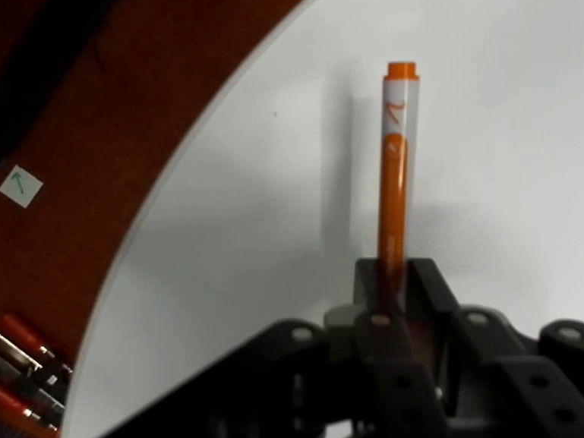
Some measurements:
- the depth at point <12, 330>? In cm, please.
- about 110.9 centimeters
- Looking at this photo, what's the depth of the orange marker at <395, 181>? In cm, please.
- about 16.2 centimeters
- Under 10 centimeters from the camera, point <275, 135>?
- no
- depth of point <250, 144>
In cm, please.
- about 20.0 centimeters
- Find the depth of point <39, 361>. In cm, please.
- about 112.6 centimeters
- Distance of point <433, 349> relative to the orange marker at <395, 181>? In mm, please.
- about 50 millimeters
